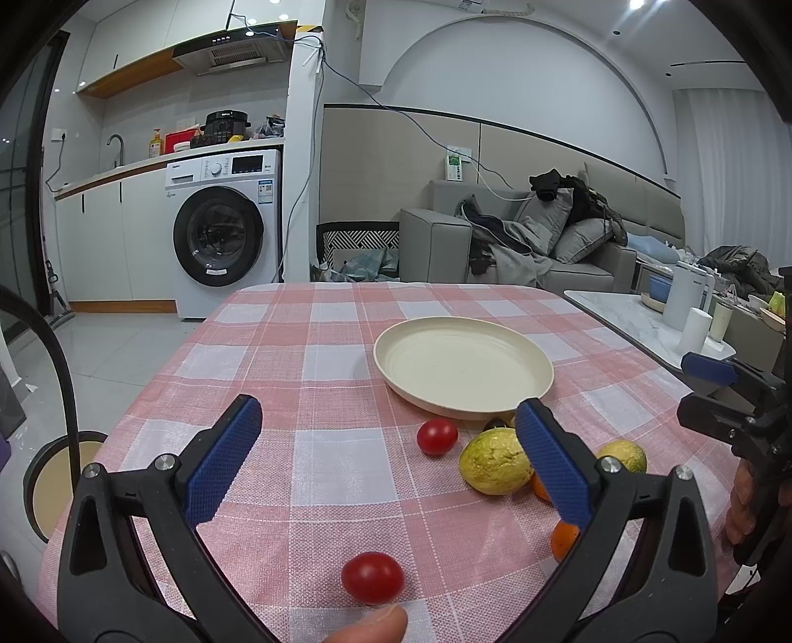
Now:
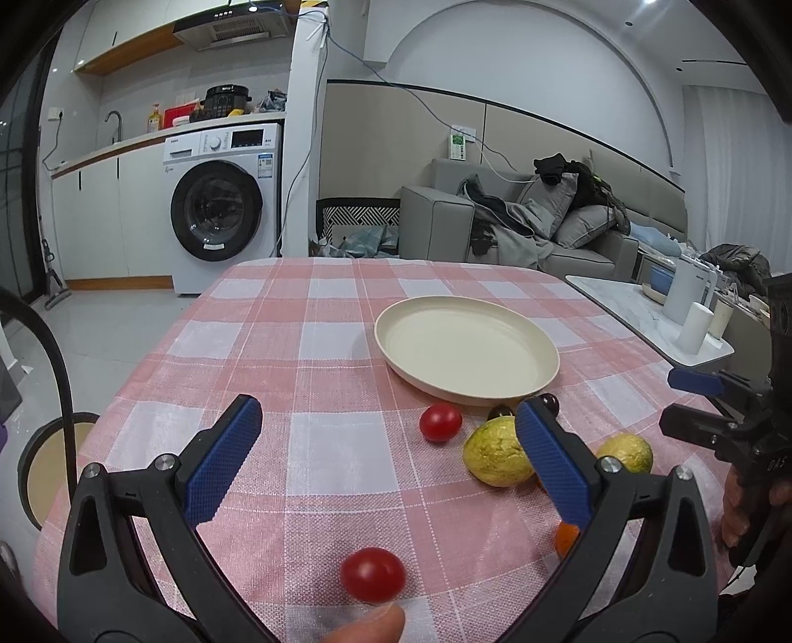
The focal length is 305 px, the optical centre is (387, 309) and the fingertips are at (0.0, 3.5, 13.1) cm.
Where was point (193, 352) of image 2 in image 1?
[200, 374]
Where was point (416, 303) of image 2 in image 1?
[414, 324]
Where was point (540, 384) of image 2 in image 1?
[536, 395]
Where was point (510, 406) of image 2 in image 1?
[504, 419]
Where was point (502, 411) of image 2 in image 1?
[496, 424]
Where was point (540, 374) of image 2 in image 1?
[535, 387]
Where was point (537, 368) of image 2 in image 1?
[533, 381]
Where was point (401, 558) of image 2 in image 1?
[400, 563]
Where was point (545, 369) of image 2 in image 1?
[540, 382]
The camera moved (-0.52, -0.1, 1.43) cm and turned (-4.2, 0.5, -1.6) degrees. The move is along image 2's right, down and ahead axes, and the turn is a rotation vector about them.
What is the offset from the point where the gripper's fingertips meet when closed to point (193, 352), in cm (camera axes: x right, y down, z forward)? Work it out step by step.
Same point in image 1: (200, 374)
Lens distortion: too large to triangulate
Depth by eye ≈ 27.4 cm
Right of the camera ≈ -20.6 cm
Down from the camera ≈ 4.6 cm
Offset = (right, down, depth) - fingertips = (-20.6, 4.6, 27.4) - (0.0, 3.5, 13.1) = (-20.6, 1.1, 14.3) cm
Between the fingers? no
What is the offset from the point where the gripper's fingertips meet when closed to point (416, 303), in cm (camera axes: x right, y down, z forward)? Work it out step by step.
Same point in image 1: (414, 324)
Lens distortion: small
Without the rotation = (414, 324) rotated by (4.2, -0.5, 1.6) degrees = (411, 302)
Disparity in x = 411 - 416 = -5 px, too small to triangulate
Depth by eye ≈ 37.9 cm
Right of the camera = (x - centre x) · depth / focal length = (416 - 387) · 37.9 / 305 = 3.6 cm
Down from the camera = (y - centre y) · depth / focal length = (303 - 309) · 37.9 / 305 = -0.7 cm
Offset = (right, down, depth) - fingertips = (3.6, -0.7, 37.9) - (0.0, 3.5, 13.1) = (3.6, -4.2, 24.8) cm
Between the fingers? no
